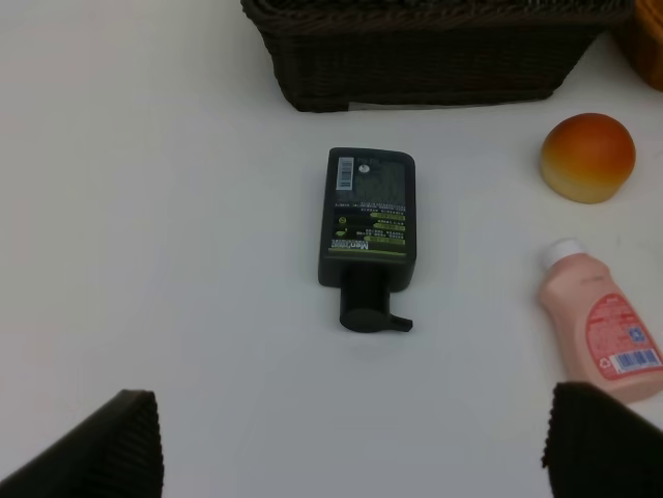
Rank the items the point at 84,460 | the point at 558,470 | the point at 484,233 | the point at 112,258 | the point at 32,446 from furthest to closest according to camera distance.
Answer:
the point at 484,233 → the point at 112,258 → the point at 32,446 → the point at 558,470 → the point at 84,460

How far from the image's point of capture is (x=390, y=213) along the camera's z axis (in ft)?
1.390

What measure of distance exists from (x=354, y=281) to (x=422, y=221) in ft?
0.310

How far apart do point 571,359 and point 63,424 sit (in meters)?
0.304

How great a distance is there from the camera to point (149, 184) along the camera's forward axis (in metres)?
0.470

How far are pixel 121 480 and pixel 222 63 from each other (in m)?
0.497

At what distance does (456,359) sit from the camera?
1.328 feet

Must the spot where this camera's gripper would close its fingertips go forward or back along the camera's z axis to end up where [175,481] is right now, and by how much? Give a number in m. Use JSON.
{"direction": "forward", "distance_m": 0.227}

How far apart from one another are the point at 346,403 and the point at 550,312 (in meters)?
0.148

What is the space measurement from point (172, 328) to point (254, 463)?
0.336 ft

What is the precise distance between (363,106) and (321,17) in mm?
104

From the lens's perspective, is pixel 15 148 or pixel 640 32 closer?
pixel 15 148

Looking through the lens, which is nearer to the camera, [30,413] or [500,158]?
[30,413]

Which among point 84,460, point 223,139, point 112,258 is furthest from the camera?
point 223,139

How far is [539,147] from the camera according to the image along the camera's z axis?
20.45 inches

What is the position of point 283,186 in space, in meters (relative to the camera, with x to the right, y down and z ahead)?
(-0.041, -0.051, 0.479)

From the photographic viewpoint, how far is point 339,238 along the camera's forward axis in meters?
0.410

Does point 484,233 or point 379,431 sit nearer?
point 379,431

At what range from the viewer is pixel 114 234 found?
44.2cm

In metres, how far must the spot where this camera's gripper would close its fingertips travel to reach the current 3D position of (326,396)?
0.267

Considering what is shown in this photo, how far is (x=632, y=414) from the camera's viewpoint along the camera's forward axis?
10.4 centimetres

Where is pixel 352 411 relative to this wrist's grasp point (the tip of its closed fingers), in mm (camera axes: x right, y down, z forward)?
(6, 65, 256)

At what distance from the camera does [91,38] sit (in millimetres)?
559

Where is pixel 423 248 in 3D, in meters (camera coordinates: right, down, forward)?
(0.062, -0.004, 0.454)

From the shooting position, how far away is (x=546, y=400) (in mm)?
393

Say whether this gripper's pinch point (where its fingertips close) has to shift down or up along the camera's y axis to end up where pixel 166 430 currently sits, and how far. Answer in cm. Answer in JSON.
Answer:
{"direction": "down", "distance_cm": 7.2}

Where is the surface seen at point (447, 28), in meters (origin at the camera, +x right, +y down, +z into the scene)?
(0.079, -0.161, 0.453)
